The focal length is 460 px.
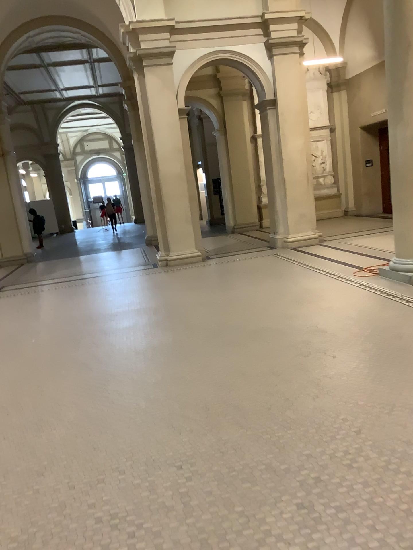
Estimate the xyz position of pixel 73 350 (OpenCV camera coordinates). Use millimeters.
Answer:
(-1354, 832, 4688)

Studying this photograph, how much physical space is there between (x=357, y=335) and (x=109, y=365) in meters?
2.29

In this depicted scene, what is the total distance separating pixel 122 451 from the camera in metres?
2.78

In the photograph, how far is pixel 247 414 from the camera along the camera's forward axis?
3.02 meters

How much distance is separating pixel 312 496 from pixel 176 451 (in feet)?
2.79

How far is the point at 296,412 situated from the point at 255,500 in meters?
0.86

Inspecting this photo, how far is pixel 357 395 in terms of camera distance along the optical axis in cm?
311

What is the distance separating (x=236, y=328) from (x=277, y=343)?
652 mm

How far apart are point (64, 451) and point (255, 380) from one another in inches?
57.5

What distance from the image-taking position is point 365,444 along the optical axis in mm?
2561

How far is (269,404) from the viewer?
123 inches

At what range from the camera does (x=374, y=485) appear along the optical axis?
7.32 feet

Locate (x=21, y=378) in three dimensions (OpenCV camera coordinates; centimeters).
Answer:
(-166, 99, 414)

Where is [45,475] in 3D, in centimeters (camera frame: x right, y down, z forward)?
(-93, 119, 265)

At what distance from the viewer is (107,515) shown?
2.23m

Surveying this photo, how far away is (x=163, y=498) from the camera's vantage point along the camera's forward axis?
2.31m

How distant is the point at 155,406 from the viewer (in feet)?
10.8
